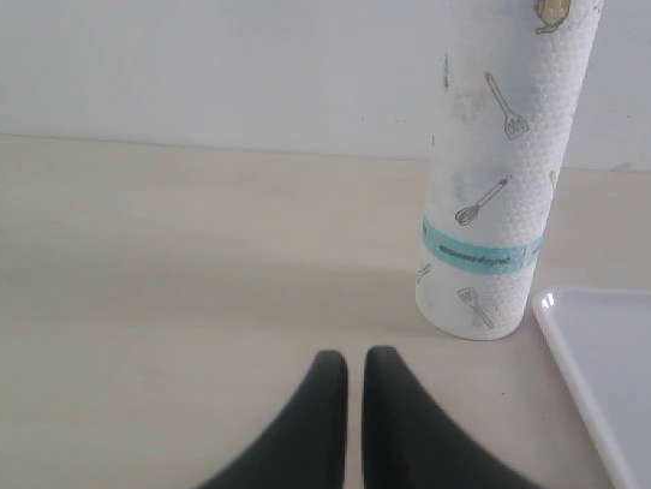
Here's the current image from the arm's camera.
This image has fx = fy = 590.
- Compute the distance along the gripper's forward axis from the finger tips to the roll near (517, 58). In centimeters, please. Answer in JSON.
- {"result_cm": 22.9}
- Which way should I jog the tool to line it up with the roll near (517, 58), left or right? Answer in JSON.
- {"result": "right"}
